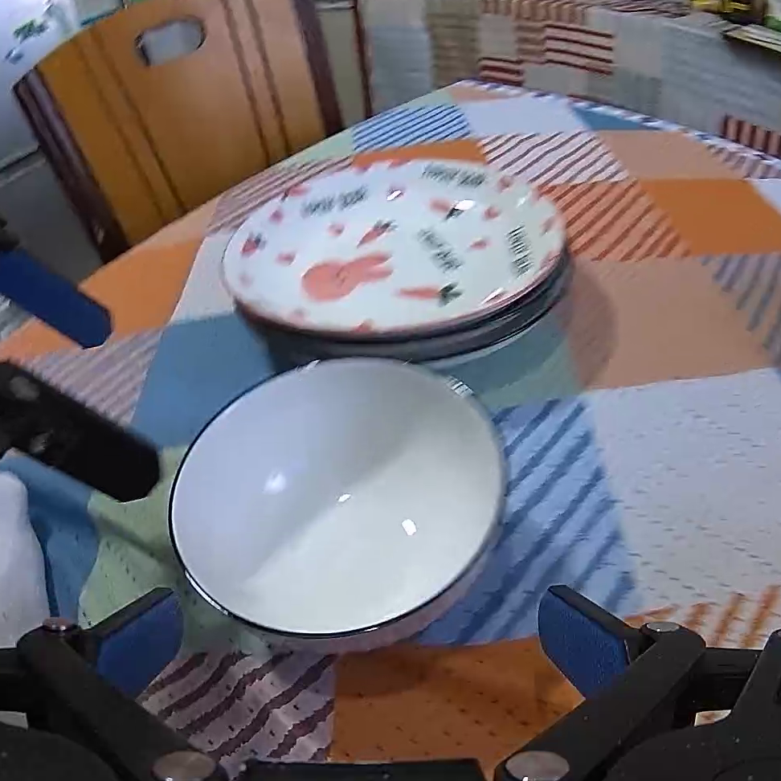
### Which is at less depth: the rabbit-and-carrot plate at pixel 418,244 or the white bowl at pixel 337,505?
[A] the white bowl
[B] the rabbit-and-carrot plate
A

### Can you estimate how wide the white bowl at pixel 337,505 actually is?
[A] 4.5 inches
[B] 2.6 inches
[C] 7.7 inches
A

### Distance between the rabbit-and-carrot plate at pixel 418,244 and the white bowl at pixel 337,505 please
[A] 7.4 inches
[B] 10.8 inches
A

